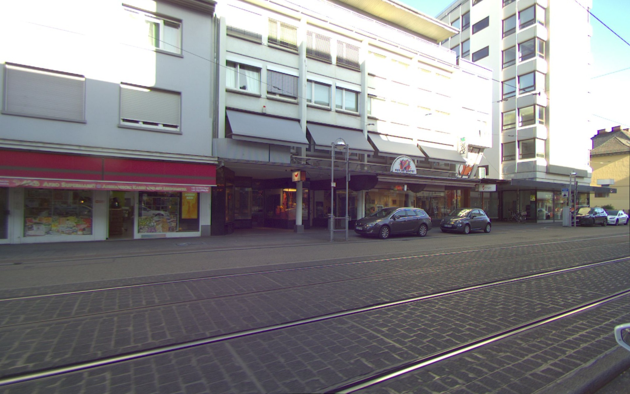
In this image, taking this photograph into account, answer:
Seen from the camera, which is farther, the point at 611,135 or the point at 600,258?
the point at 611,135

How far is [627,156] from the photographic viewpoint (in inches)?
1749

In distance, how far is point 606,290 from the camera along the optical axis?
5.56m

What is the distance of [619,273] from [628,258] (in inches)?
124

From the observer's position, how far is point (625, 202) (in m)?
44.5

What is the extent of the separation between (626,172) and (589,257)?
1968 inches

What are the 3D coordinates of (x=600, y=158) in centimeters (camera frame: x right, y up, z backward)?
(4077, 572, -4658)

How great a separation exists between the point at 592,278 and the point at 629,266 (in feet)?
7.75

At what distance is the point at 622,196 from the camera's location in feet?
147

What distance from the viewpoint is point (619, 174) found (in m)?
45.1

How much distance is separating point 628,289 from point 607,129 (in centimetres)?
7218

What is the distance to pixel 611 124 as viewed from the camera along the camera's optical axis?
190ft

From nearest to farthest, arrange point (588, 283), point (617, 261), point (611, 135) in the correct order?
point (588, 283) < point (617, 261) < point (611, 135)

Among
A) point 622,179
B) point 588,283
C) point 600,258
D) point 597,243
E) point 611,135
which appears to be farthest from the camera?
point 611,135

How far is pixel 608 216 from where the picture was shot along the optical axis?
30.4m

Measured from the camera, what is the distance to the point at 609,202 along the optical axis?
150 ft

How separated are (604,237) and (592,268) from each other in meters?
10.3

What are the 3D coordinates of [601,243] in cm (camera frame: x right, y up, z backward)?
(1126, -167, -1282)

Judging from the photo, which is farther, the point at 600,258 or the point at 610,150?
the point at 610,150

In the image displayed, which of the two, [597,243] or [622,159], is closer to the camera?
[597,243]

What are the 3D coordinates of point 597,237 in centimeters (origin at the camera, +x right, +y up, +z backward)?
(1285, -170, -1481)

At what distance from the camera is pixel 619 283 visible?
19.9 ft

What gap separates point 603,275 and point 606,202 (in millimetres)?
52489
